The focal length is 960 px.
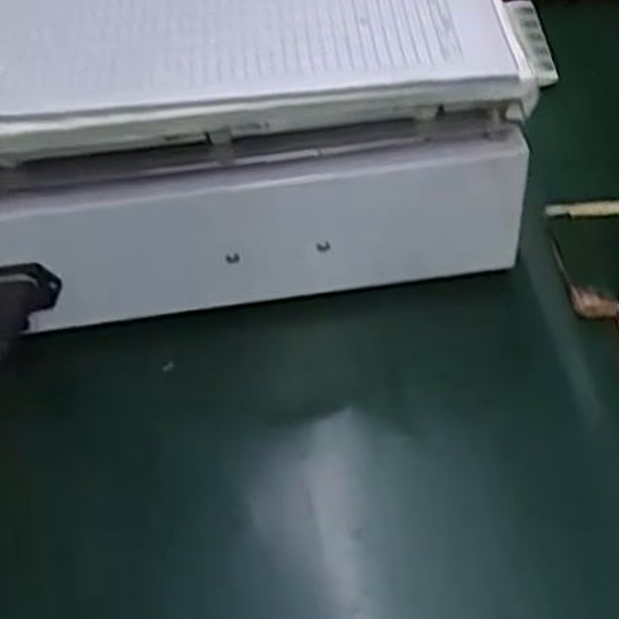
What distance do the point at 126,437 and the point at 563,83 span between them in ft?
1.31

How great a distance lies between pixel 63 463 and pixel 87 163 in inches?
6.39

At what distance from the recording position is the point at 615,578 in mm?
428

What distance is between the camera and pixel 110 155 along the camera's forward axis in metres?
0.45

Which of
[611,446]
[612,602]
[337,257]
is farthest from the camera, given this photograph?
[337,257]

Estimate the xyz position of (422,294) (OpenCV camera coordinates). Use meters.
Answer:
(0.064, -0.008, 0.543)

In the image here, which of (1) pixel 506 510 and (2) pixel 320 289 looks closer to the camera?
(1) pixel 506 510

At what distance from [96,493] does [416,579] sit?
17.2 cm

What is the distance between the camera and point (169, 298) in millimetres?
531

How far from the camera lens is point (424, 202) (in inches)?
19.53

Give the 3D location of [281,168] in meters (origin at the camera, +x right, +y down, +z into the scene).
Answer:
(-0.014, -0.070, 0.472)

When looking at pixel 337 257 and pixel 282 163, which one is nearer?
pixel 282 163

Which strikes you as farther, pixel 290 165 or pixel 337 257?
pixel 337 257

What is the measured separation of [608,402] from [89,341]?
28.5 centimetres

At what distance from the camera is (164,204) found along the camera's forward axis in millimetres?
481

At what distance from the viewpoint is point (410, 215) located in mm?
502

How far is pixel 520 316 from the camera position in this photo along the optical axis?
526 mm

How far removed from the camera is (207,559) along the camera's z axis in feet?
1.55

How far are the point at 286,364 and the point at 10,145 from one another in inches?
7.15

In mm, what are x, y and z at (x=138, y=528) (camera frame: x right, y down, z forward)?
(-85, 109, 489)

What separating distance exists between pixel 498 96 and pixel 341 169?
86 millimetres

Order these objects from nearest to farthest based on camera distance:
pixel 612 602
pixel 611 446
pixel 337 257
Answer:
pixel 612 602 → pixel 611 446 → pixel 337 257

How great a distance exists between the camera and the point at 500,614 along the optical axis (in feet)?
1.41
